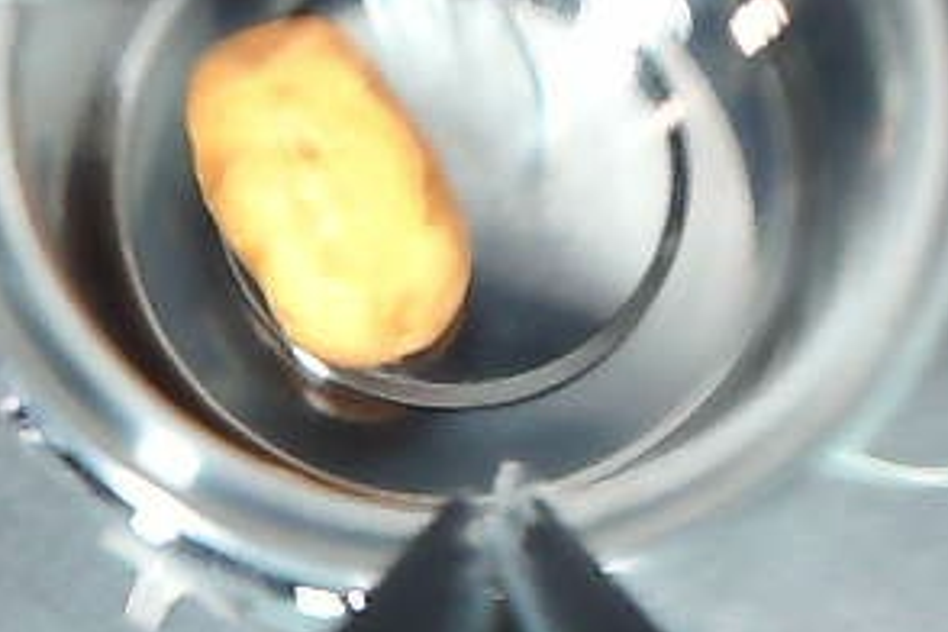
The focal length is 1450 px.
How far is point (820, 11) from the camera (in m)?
0.35
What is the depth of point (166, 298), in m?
0.38
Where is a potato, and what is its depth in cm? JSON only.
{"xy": [330, 201], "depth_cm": 34.3}
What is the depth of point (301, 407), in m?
0.40
